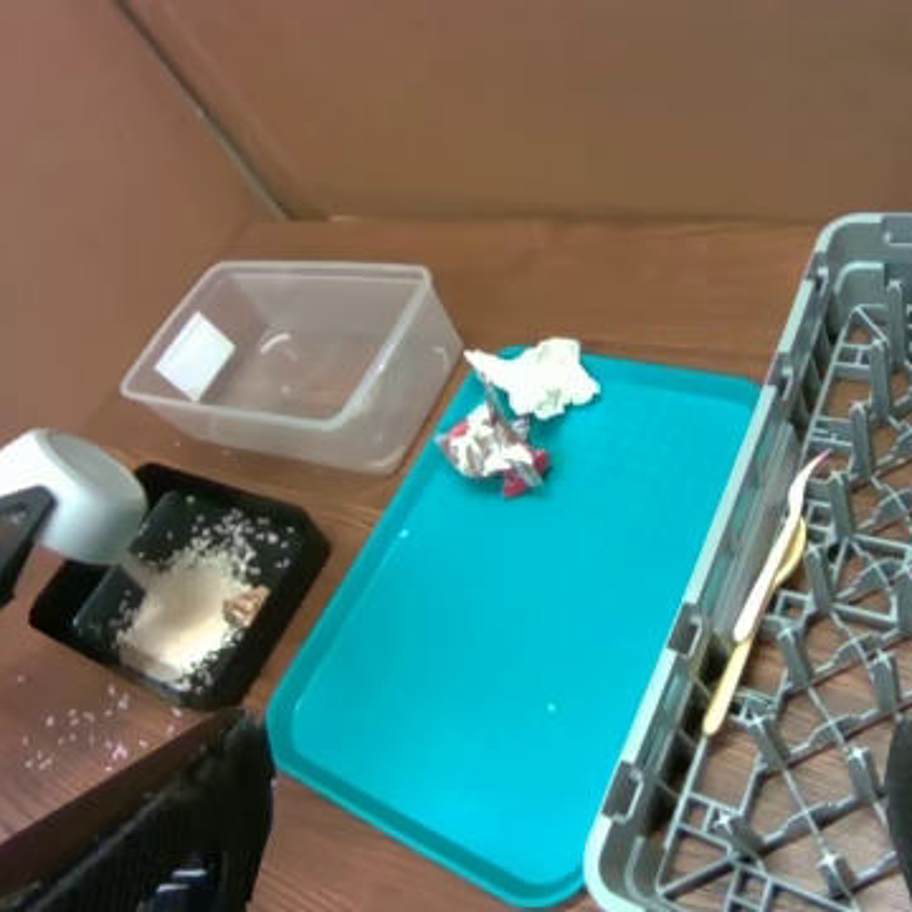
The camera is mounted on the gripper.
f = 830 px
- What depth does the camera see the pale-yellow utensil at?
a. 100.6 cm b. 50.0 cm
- b.
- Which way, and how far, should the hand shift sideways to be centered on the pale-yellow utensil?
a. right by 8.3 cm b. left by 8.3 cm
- a.
